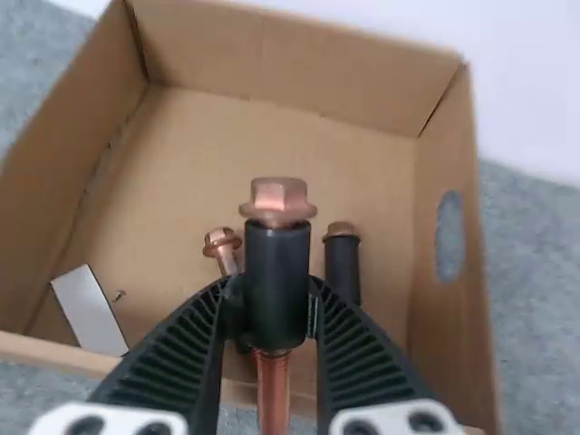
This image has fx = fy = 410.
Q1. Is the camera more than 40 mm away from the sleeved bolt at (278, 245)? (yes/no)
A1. Yes.

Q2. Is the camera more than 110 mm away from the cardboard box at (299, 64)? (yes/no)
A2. Yes.

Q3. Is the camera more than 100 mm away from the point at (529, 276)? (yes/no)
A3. Yes.

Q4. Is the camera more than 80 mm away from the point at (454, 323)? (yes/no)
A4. Yes.

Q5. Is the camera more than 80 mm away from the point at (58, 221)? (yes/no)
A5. Yes.

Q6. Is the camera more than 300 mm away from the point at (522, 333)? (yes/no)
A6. No.

